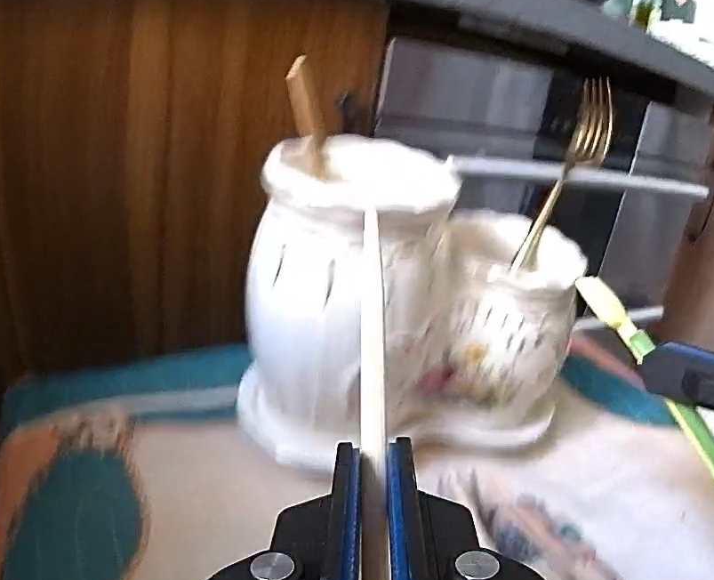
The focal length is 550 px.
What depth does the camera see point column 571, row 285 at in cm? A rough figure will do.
Maybe 25 cm.

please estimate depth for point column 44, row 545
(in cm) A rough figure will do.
It's 20 cm away.

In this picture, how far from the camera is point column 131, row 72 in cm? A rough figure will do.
Close to 38 cm.

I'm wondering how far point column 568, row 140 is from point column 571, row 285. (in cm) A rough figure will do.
approx 42 cm

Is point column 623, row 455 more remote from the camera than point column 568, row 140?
no

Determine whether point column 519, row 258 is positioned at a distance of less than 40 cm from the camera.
yes

